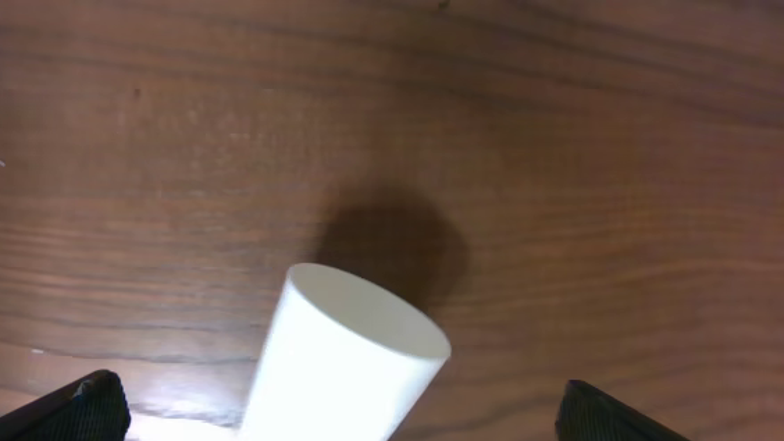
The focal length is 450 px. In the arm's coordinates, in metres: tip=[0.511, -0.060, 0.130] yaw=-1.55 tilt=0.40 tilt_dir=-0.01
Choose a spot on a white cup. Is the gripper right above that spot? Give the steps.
White cup: at (356, 352)
Where the gripper would land: (333, 349)
Offset right in the picture ≈ 0.008 m
Offset up in the picture ≈ 0.000 m
Picture right, in the arm's axes = (cos(yaw), sin(yaw)) = (cos(-1.55), sin(-1.55)) = (0.021, -1.000)
Picture up, in the arm's axes = (-sin(yaw), cos(yaw)) = (1.000, 0.021)
Move = offset right × picture right + offset up × picture up = 0.008 × (0.021, -1.000) + 0.000 × (1.000, 0.021) = (0.000, -0.008) m
Goal = tip + move = (0.511, -0.060) + (0.000, -0.008) = (0.511, -0.068) m
Distance to move = √(0.000² + (-0.008)²) = 0.008 m
Lined up (within 0.02 m)? 0.008 < 0.02, so yes
